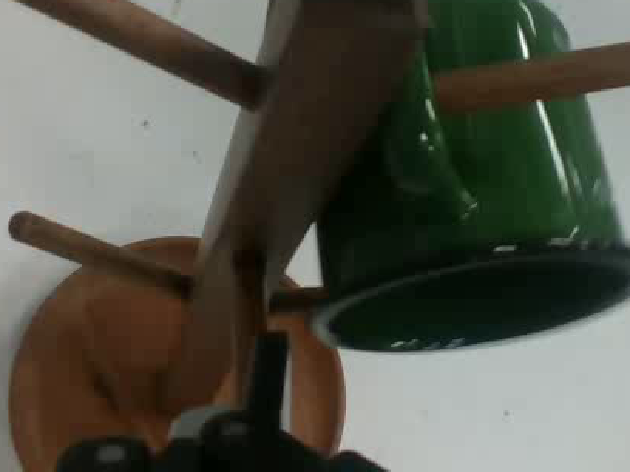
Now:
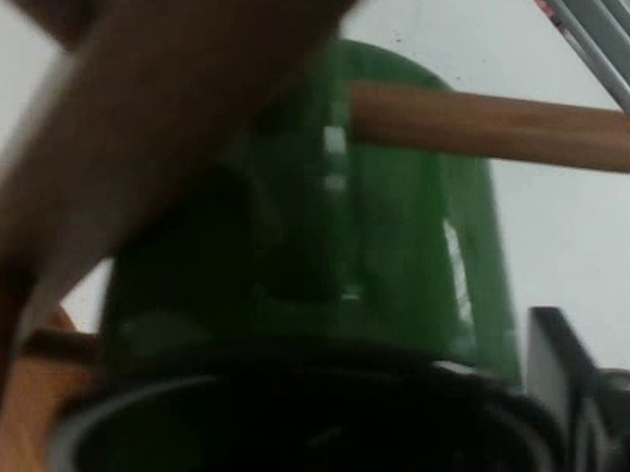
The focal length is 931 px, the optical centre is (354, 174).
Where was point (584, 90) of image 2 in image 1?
out of view
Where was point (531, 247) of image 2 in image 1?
out of view
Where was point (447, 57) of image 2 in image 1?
out of view
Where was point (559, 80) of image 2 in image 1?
out of view
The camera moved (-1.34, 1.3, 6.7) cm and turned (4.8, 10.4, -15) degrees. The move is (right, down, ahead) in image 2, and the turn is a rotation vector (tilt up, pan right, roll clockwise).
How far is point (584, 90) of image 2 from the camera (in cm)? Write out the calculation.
Same point in image 1: out of view, so can't triangulate
Depth by eye ≈ 65.2 cm
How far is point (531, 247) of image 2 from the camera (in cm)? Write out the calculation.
Same point in image 1: out of view, so can't triangulate
Depth by eye ≈ 55.8 cm
